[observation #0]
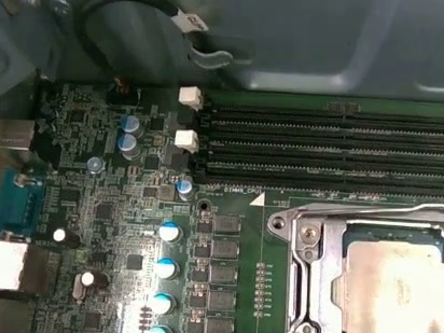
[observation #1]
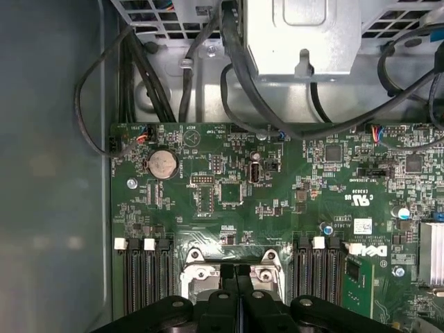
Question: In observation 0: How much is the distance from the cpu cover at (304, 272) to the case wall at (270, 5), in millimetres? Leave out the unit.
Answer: 102

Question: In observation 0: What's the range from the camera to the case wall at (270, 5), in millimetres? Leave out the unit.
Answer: 156

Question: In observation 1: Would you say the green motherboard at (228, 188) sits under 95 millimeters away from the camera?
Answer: No.

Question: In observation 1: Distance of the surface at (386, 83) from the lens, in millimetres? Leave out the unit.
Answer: 183

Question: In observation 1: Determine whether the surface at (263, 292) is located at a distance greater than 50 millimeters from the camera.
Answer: Yes.

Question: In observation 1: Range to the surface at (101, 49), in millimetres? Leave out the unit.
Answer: 189

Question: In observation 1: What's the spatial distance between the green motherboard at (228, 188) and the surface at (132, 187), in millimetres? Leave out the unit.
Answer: 70

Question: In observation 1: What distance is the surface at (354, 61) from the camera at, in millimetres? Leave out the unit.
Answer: 210

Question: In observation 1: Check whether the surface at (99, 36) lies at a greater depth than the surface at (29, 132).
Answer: Yes.

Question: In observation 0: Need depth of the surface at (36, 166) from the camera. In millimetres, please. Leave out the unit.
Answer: 192

